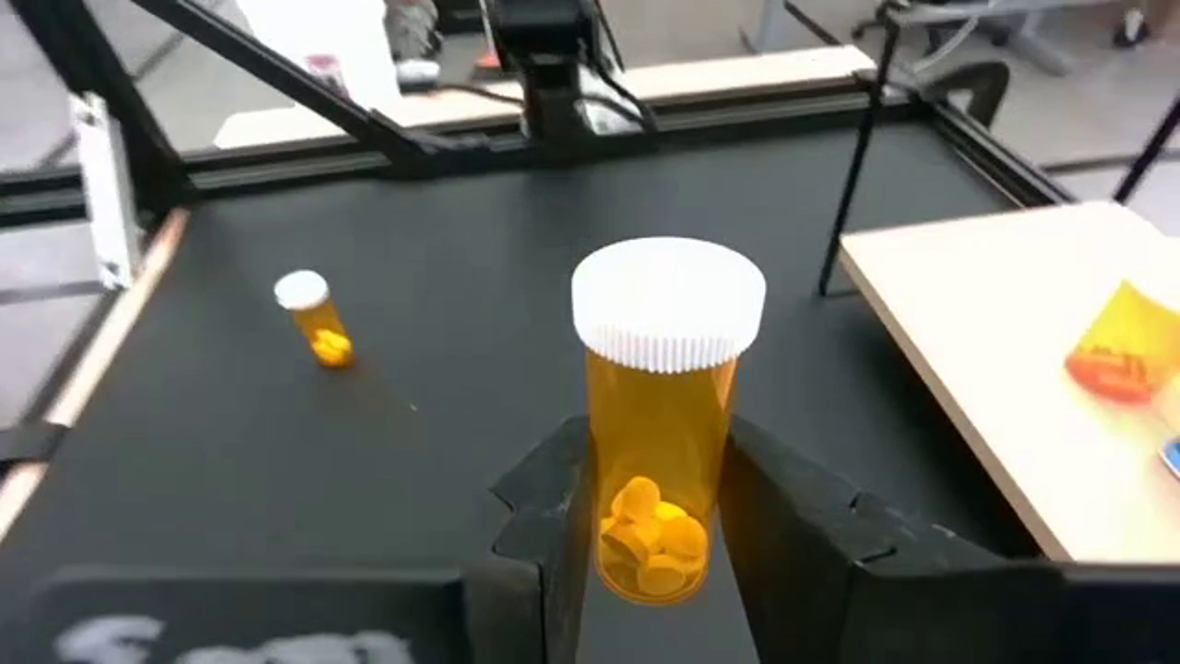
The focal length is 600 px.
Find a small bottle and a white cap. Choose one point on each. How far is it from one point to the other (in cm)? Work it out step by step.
Small bottle: at (301, 288), depth ≈ 35.6 cm
White cap: at (670, 292), depth ≈ 8.9 cm
Difference across the image ≈ 18.7 cm
Depth difference = 35.6 - 8.9 = 26.7 cm
Straight-line distance = sqrt(difference across the image^2 + depth difference^2) = sqrt(18.7^2 + 26.7^2) = 32.6 cm
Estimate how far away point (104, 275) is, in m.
0.464
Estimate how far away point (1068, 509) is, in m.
0.250
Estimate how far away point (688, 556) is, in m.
0.101
